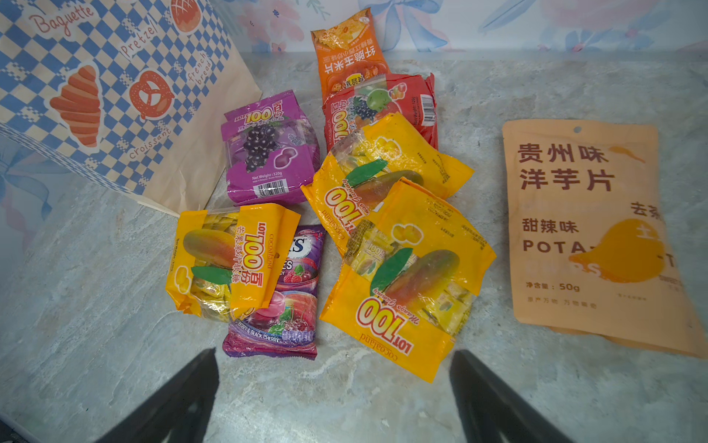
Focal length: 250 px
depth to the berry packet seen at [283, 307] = 317 mm.
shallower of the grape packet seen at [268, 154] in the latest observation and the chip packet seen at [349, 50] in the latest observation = The grape packet.
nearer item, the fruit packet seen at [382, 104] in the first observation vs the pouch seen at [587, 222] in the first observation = The pouch.
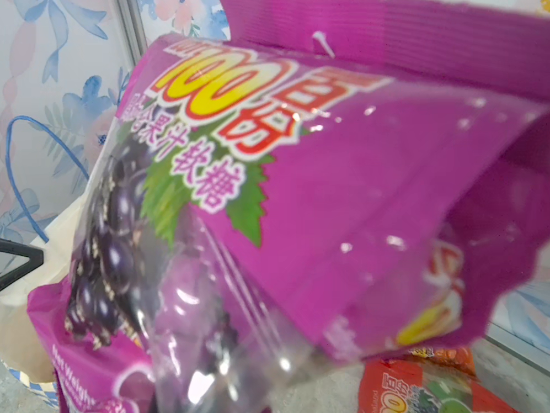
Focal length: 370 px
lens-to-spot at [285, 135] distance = 89 mm.
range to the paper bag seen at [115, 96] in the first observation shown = 262 mm.
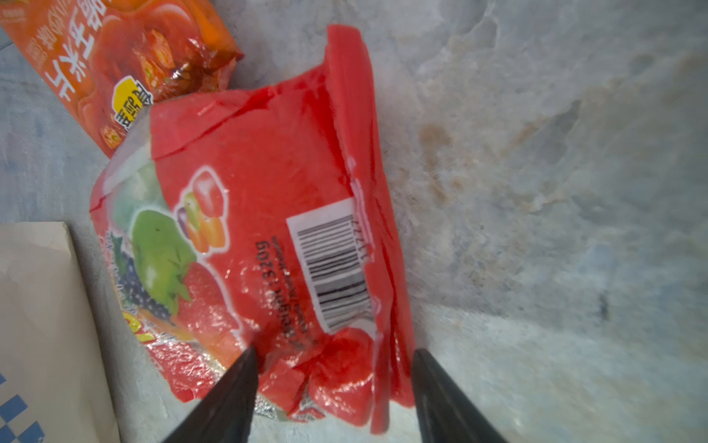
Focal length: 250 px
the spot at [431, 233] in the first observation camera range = 262 mm.
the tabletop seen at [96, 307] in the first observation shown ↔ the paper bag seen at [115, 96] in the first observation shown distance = 343 mm.
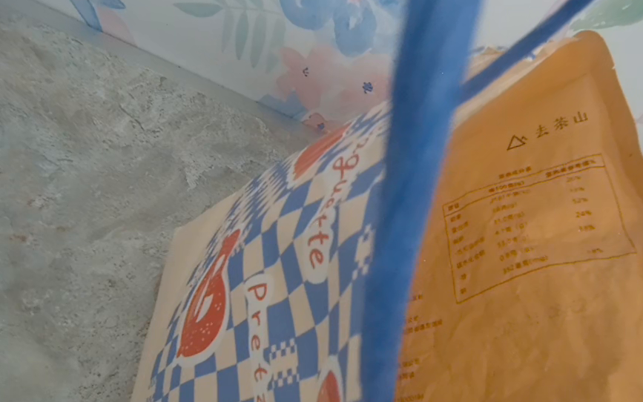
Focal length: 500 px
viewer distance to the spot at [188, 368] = 207 mm.
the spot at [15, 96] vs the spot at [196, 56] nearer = The spot at [15, 96].
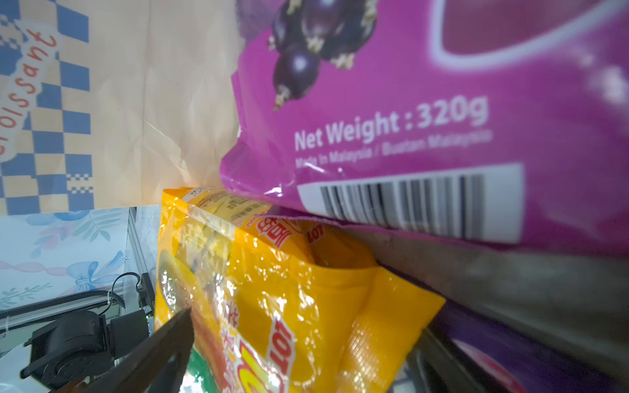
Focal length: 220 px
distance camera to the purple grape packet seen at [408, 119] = 46 mm.
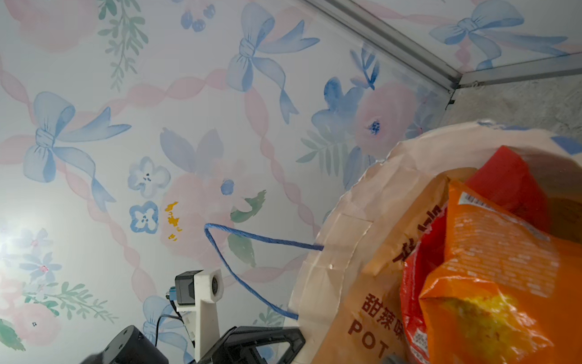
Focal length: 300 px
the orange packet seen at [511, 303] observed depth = 165 mm.
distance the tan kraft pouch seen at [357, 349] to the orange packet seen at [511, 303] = 122 mm.
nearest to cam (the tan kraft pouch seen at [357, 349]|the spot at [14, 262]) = The tan kraft pouch seen at [357, 349].
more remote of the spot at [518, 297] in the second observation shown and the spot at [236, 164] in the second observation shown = The spot at [518, 297] in the second observation shown.
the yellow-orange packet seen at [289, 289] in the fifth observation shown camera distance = 72 mm.
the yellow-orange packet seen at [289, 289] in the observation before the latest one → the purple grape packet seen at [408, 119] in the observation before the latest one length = 57 mm.
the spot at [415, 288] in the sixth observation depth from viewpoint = 222 mm.
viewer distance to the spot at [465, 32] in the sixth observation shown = 555 mm.
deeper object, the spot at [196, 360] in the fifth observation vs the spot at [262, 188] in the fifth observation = The spot at [196, 360] in the fifth observation.
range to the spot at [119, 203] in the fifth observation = 127 mm.
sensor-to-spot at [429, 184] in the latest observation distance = 252 mm.
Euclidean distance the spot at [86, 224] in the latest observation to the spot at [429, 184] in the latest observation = 546 mm.
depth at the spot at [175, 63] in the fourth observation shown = 533 mm.
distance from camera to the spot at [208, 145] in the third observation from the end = 469 mm.
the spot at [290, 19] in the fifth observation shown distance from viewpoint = 63 mm.
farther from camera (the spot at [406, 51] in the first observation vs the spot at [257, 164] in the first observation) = The spot at [406, 51] in the first observation.
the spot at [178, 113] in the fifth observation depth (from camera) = 128 mm.
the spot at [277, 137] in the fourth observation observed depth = 515 mm.
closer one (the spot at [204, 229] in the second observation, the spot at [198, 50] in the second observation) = The spot at [204, 229] in the second observation.
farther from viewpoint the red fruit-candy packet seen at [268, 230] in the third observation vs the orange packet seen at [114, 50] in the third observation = The orange packet.
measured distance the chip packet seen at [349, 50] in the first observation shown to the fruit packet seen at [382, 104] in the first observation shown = 144 mm.
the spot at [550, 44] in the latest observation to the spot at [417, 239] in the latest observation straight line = 423 mm.
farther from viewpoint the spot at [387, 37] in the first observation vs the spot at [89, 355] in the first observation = The spot at [387, 37] in the first observation.
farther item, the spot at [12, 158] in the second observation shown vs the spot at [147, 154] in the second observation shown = The spot at [12, 158] in the second observation shown.
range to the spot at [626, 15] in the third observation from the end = 472 mm.
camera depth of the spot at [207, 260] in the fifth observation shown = 101 mm.
